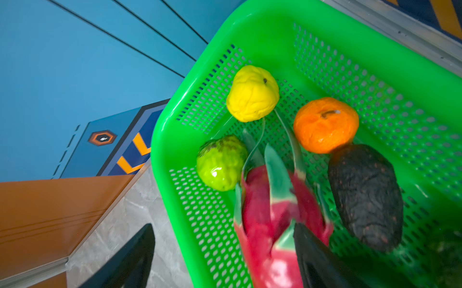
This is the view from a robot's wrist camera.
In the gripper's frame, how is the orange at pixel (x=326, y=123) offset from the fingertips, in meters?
0.108 meters right; 0.025 meters up; 0.096 meters forward.
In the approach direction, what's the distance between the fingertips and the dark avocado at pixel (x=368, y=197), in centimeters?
4.1 centimeters.
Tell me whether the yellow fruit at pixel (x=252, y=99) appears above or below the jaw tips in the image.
Above.
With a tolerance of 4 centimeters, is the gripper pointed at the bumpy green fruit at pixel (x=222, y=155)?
Yes.
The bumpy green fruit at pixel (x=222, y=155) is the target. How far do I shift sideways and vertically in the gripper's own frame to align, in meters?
0.002 meters left; 0.022 meters down.
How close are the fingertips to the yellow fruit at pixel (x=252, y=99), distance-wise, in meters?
0.149 meters.
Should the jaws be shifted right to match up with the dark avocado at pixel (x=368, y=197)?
Yes.
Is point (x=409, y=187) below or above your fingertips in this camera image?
Above.
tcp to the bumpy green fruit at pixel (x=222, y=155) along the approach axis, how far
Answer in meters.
0.114 meters.
